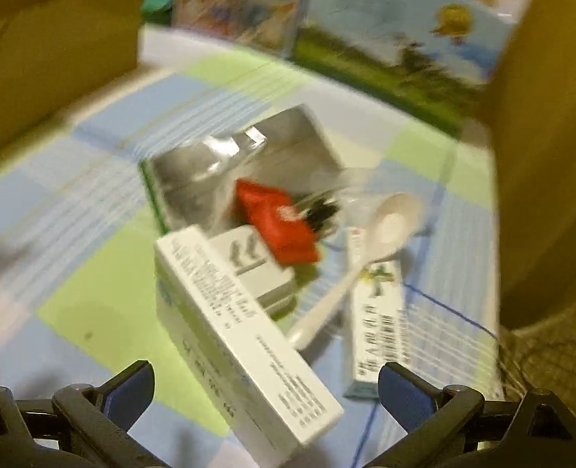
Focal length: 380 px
Which object has the greater depth, the narrow tube carton seen at column 376, row 329 or the white medicine box seen at column 246, row 345? The narrow tube carton.
Give me the depth of the surface at column 275, row 245. I need it in centimetres. 25.1 centimetres.
How do the surface at column 402, row 52 and the surface at column 322, row 345 compare, which is closer to the camera? The surface at column 322, row 345.
